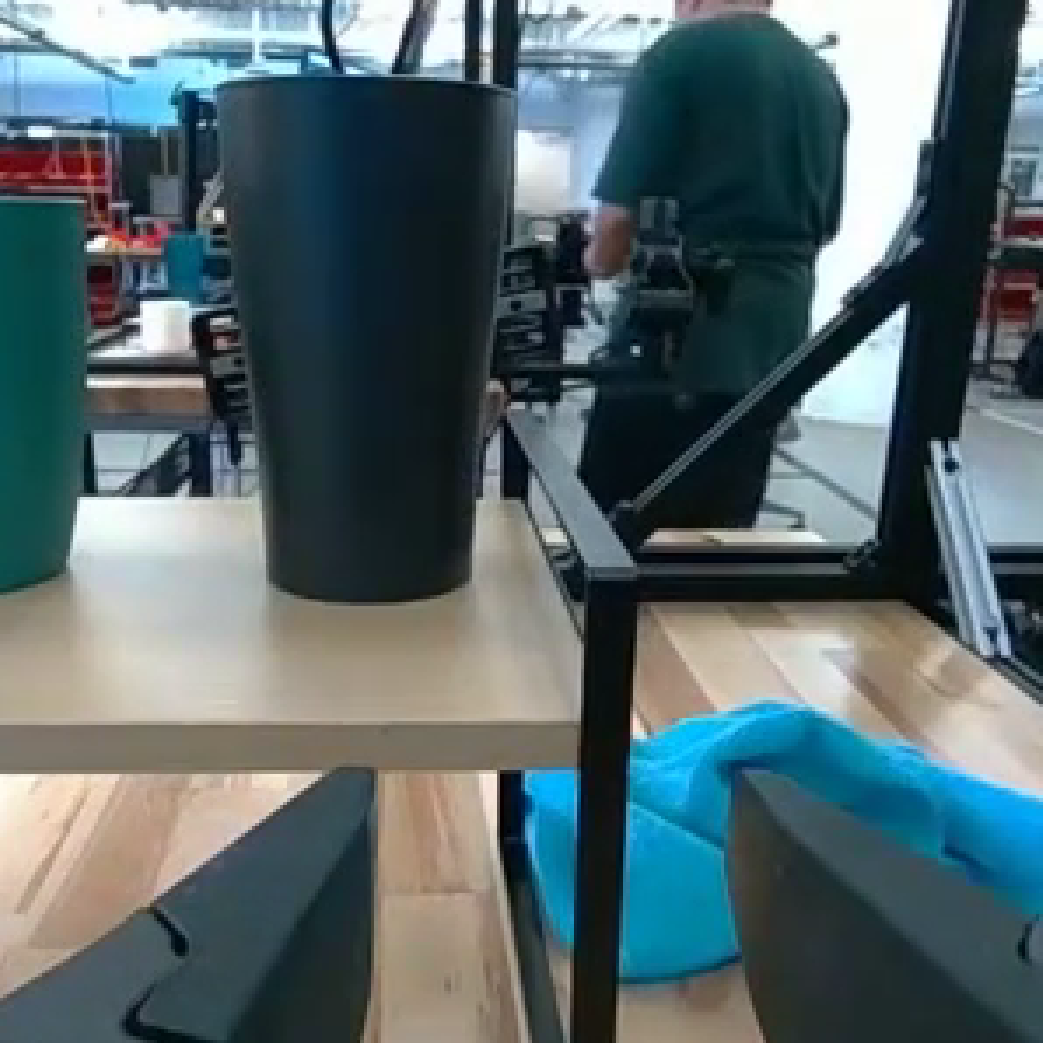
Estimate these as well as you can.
- width of the black cup in cm? Reply in plain English.
- Measured across, the black cup comes to 6.2 centimeters.
- Along whichever side is longest, how long is the black cup in cm? Reply in plain English.
- Based on the photo, the length of the black cup is estimated at 12.6 centimeters.
- Give me the range from the camera to the black cup. Give it in cm. Reply in plain English.
- The camera sees the black cup at a depth of 25.8 centimeters.
